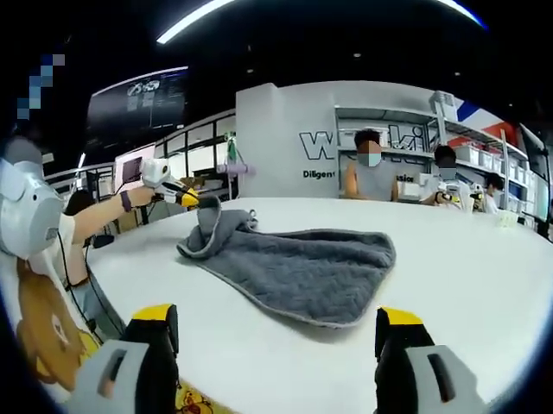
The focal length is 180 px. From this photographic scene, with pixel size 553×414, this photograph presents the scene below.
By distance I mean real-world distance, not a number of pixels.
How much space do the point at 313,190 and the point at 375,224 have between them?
7.402 feet

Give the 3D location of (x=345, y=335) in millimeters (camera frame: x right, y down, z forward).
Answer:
(74, 124, 161)

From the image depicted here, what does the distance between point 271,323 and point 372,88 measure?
3.280m

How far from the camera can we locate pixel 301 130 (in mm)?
2577

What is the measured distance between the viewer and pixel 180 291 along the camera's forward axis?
0.246 metres

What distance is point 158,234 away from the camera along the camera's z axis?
557 mm

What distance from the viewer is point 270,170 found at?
286.0 centimetres

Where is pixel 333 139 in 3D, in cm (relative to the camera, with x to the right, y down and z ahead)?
(84.2, -125.8, 246.6)

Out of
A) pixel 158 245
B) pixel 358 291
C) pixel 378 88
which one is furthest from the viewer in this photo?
pixel 378 88

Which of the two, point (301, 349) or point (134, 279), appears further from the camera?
point (134, 279)

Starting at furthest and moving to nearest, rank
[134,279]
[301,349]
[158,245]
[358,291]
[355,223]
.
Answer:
[355,223] → [158,245] → [134,279] → [358,291] → [301,349]

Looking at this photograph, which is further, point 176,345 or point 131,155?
point 131,155

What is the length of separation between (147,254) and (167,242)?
85 millimetres

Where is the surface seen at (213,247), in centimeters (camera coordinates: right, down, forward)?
(-13.1, 5.4, 35.7)

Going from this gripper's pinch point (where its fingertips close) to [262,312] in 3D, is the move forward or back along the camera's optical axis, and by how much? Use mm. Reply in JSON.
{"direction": "forward", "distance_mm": 83}

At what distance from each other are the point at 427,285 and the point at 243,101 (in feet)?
11.366

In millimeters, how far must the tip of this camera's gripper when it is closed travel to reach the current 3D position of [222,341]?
108

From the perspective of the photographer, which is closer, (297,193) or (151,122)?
(151,122)

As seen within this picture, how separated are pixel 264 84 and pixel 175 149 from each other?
124.48 inches

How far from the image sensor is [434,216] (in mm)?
585

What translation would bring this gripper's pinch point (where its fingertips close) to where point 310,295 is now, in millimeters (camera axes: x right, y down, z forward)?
(33, 43, 98)

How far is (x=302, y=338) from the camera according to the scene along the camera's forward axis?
0.164 meters

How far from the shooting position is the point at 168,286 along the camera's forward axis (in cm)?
25.8

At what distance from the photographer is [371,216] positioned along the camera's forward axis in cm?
64.7

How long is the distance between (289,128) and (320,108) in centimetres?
61.9

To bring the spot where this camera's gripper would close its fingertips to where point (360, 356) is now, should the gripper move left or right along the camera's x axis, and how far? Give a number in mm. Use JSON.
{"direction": "right", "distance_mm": 70}

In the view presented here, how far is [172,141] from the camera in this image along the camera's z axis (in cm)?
422.8
